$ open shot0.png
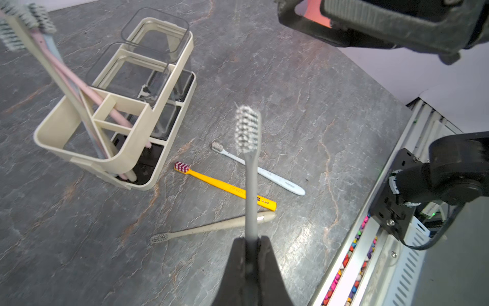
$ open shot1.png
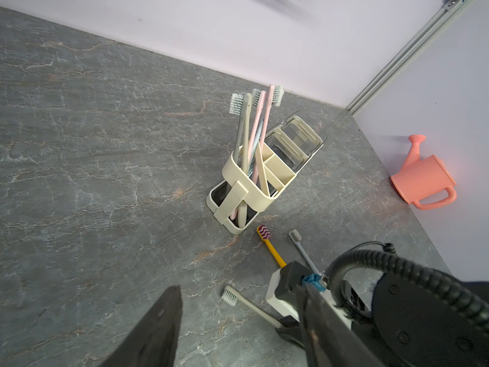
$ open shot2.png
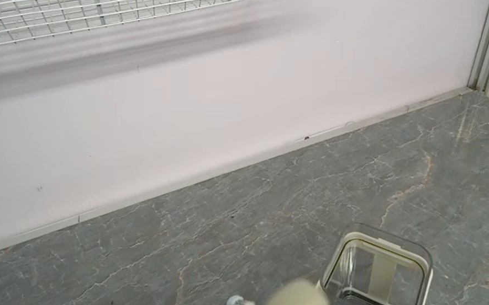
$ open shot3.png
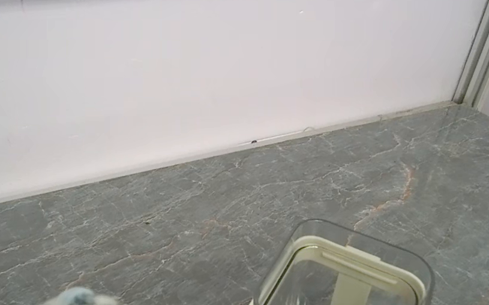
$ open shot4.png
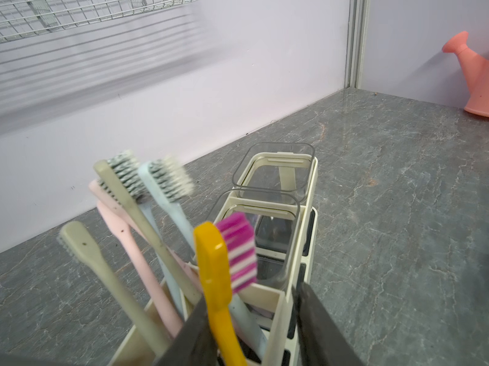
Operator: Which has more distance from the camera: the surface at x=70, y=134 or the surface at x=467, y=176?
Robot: the surface at x=70, y=134
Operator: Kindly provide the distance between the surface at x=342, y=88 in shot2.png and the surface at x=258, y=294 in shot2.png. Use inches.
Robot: around 14.2 in
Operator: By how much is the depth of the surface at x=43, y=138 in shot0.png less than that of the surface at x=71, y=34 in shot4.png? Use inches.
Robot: 7.2 in
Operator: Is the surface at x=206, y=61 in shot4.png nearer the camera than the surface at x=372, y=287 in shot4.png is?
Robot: no
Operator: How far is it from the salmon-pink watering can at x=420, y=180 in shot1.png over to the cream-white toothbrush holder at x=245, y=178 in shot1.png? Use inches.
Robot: around 24.3 in
